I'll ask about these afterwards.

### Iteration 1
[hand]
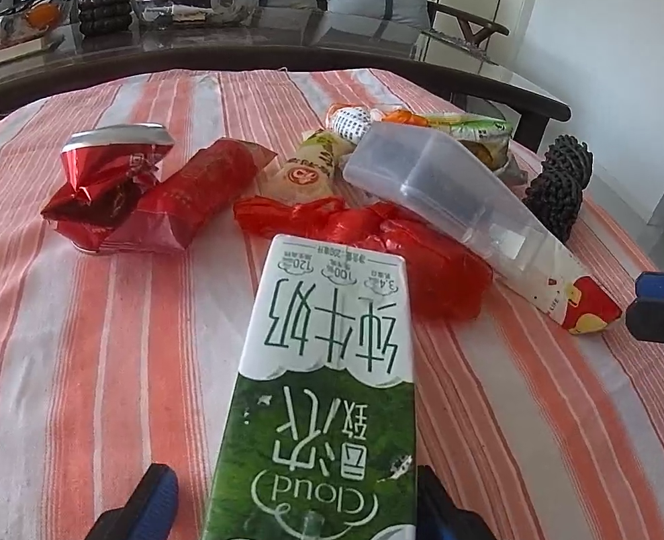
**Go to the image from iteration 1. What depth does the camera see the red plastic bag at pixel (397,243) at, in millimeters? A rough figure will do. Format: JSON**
{"value_mm": 170}

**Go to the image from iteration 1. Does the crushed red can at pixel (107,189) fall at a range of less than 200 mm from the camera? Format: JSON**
{"value": true}


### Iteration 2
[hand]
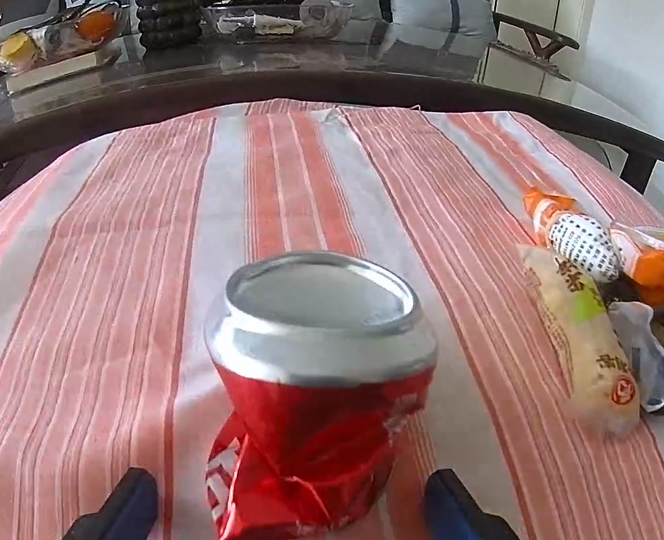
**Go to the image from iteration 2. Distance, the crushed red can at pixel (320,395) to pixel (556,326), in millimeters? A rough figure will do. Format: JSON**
{"value_mm": 128}

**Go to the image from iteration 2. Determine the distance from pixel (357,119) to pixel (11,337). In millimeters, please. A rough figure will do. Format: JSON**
{"value_mm": 301}

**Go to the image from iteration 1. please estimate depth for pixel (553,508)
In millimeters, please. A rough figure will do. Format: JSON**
{"value_mm": 121}

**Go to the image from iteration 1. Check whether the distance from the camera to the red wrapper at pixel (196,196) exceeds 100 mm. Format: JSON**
{"value": true}

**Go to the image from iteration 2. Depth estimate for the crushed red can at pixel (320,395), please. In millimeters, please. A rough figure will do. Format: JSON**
{"value_mm": 78}

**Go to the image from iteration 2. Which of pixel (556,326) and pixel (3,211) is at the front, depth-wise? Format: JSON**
{"value": "pixel (556,326)"}

